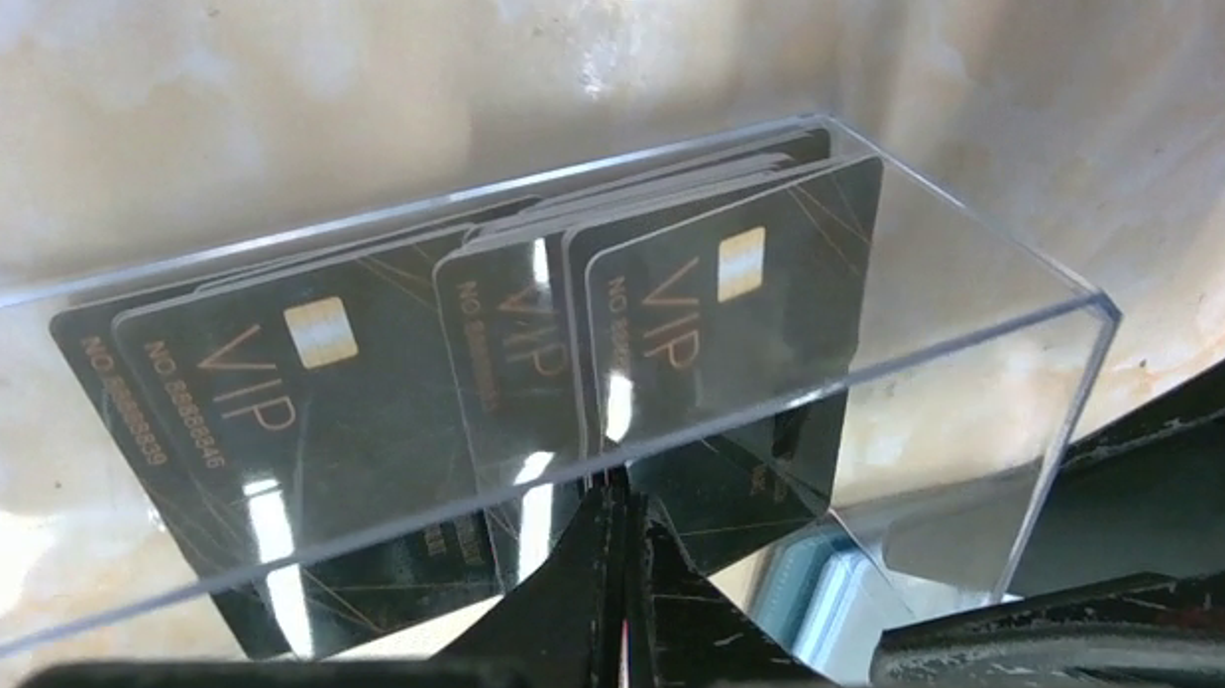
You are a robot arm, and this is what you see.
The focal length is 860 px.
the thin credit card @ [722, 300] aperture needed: 1.4 inches
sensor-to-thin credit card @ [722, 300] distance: 5.9 inches
